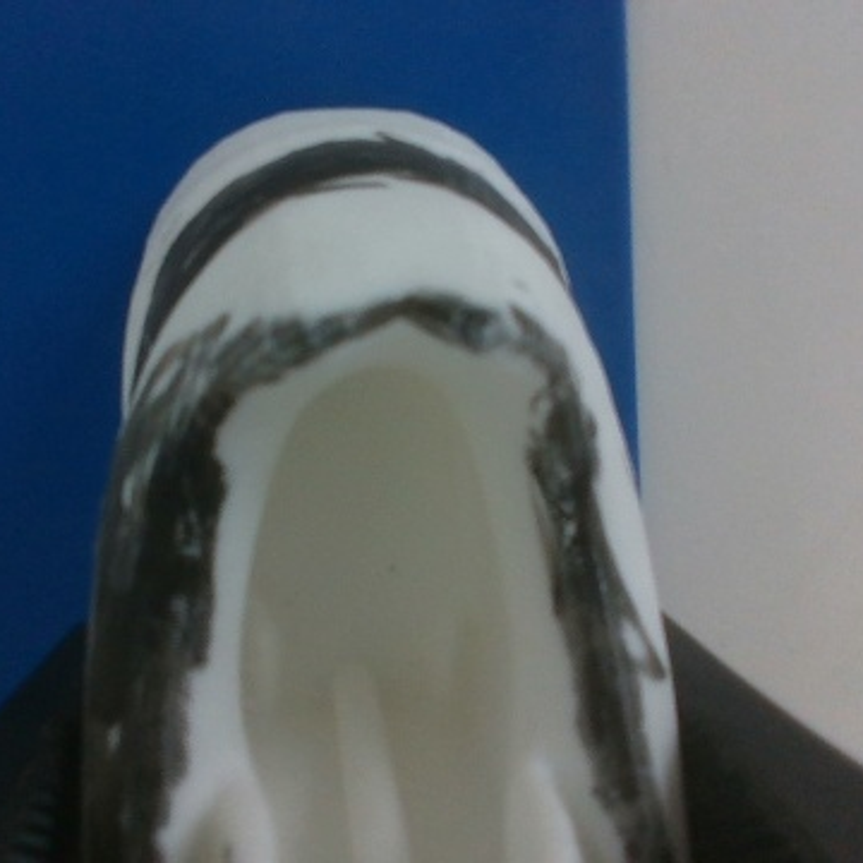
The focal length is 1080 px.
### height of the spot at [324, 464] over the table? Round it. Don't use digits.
five centimetres

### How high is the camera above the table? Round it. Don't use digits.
fourteen centimetres

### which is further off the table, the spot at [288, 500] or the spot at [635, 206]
the spot at [288, 500]

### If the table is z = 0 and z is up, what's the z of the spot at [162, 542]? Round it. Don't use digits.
six centimetres

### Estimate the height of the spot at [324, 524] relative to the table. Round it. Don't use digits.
five centimetres

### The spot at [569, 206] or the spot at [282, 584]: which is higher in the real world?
the spot at [282, 584]

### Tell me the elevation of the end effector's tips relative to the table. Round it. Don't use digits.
three centimetres

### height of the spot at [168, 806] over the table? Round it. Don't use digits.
six centimetres

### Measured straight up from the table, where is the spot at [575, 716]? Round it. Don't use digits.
five centimetres

